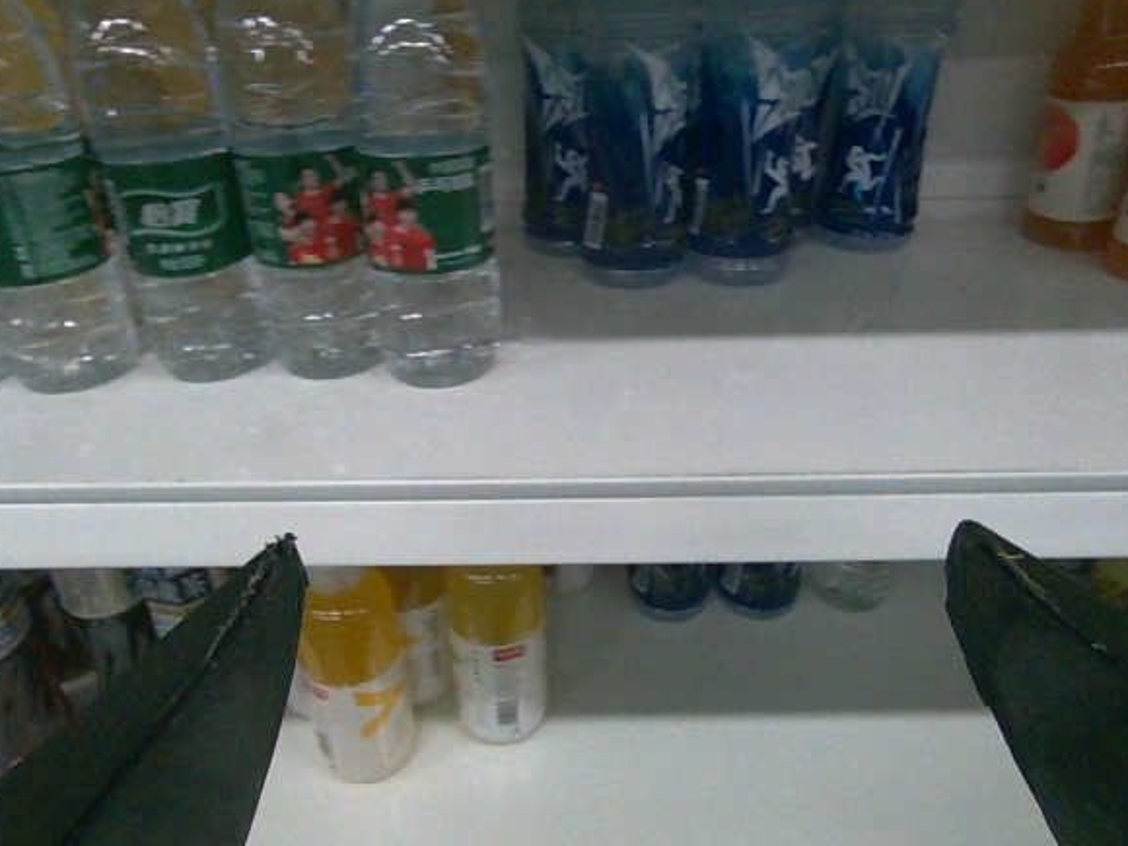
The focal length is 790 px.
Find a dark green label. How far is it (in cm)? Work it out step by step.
Location: (177, 209)
Endpoints: (120, 225), (239, 202)
Size in the image = √((239 - 120)² + (225 - 202)²) = 121 px
Physical size ≈ 5.4 cm
Distance from the camera = focal length · physical size / size in the image = 790 · 5.4 / 121 = 35.3 cm
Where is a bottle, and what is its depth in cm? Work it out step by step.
Location: (421, 78)
Endpoints: (361, 152), (487, 144)
Size in the image = √((487 - 361)² + (152 - 144)²) = 126 px
Physical size ≈ 5.6 cm
Distance from the camera = focal length · physical size / size in the image = 790 · 5.6 / 126 = 35.1 cm
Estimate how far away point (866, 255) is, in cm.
55.7
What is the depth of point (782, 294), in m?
0.502
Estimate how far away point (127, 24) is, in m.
0.334
